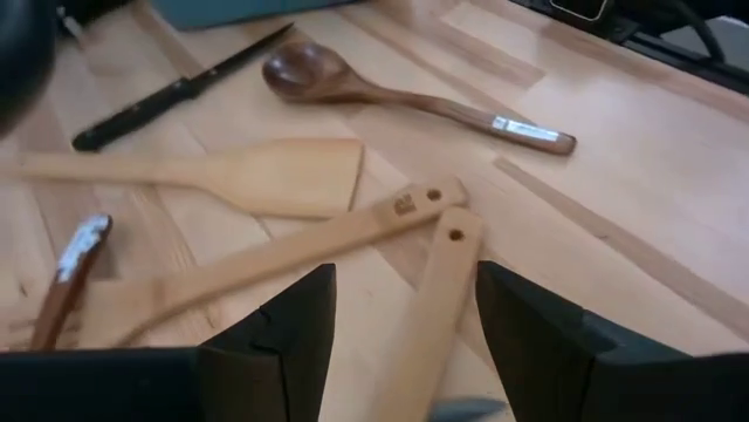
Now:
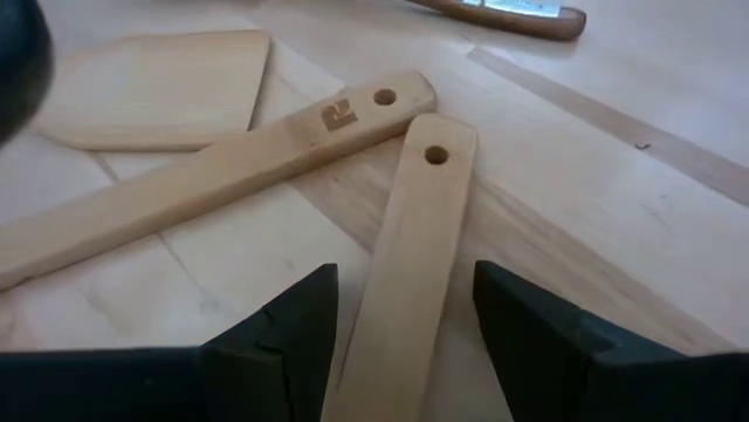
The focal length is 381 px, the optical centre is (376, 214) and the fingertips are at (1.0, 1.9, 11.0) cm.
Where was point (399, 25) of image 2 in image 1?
[448, 135]
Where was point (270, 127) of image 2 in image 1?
[362, 210]
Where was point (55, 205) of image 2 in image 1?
[238, 248]
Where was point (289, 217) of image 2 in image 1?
[371, 266]
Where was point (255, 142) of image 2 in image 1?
[353, 219]
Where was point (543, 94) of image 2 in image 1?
[541, 195]
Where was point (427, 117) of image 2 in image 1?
[452, 210]
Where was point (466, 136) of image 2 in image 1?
[475, 223]
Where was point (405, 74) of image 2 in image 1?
[448, 178]
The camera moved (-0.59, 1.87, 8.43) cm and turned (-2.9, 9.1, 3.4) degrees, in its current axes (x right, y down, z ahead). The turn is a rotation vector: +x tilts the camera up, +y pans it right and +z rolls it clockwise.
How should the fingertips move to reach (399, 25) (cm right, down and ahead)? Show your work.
Match in image 1: (448, 135)
Lens distortion: small
Corrected for the turn = (448, 135) rotated by (2.9, -9.1, -3.4) degrees = (382, 114)
Shift in y = 114 − 25 = 89 px
Pixels from centre = 114 − 214 = -100 px
Depth = (focal length × move down − pixels from centre × move ahead) ÷ shift = (381 × 1.87 − (-100) × 8.43) ÷ 89 = (712.47 − (-843)) ÷ 89 = 1555.47 ÷ 89 = 17.5 cm
Right of the camera = (x − centre x) × depth ÷ focal length = (399 − 376) × 17.5 ÷ 381 = 1.1 cm
Down from the camera = (y − centre y) × depth ÷ focal length = (25 − 214) × 17.5 ÷ 381 = -8.7 cm
From the fingertips = (right, down, depth) − fingertips = (1.1, -8.7, 17.5) − (1.0, 1.9, 11.0) = (0.1, -10.6, 6.5) cm
Would the fingertips close on that exact spot? no
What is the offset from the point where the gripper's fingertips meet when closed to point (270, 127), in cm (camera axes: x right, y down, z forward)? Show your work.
Match in image 1: (362, 210)
Lens distortion: small
Corrected for the turn = (362, 210) rotated by (2.9, -9.1, -3.4) degrees = (300, 193)
Shift in y = 193 − 127 = 66 px
Pixels from centre = 193 − 214 = -21 px
Depth = (focal length × move down − pixels from centre × move ahead) ÷ shift = (381 × 1.87 − (-21) × 8.43) ÷ 66 = (712.47 − (-177.03)) ÷ 66 = 889.5 ÷ 66 = 13.5 cm
Right of the camera = (x − centre x) × depth ÷ focal length = (270 − 376) × 13.5 ÷ 381 = -3.8 cm
Down from the camera = (y − centre y) × depth ÷ focal length = (127 − 214) × 13.5 ÷ 381 = -3.1 cm
From the fingertips = (right, down, depth) − fingertips = (-3.8, -3.1, 13.5) − (1.0, 1.9, 11.0) = (-4.8, -5.0, 2.5) cm
Would the fingertips close on that exact spot? no
